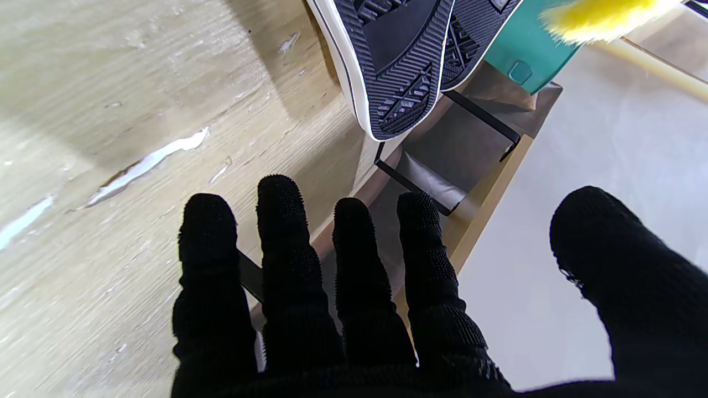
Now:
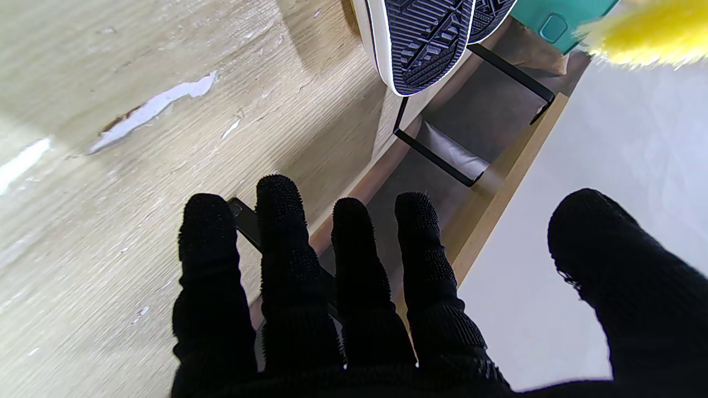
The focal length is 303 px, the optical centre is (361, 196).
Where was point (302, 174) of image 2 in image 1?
hidden
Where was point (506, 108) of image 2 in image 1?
[480, 141]
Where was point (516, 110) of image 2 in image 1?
[490, 143]
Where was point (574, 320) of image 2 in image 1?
[547, 346]
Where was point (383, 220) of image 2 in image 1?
hidden
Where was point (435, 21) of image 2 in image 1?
[407, 82]
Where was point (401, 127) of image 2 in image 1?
[382, 158]
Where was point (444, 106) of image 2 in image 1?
[423, 138]
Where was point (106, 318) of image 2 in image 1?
[84, 357]
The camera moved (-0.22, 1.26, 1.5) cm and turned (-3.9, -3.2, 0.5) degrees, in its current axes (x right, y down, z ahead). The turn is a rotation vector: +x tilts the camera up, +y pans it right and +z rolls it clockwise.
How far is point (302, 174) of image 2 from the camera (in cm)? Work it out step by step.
Same point in image 1: hidden, so can't triangulate
Depth: about 29.8 cm
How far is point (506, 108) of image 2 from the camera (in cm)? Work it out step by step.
Same point in image 1: (480, 141)
Lens distortion: small
Without the rotation = (480, 141) rotated by (3.9, 3.2, -0.5) degrees = (501, 117)
Disparity in y = 117 - 108 = 9 px, too small to triangulate
Depth: about 60.0 cm
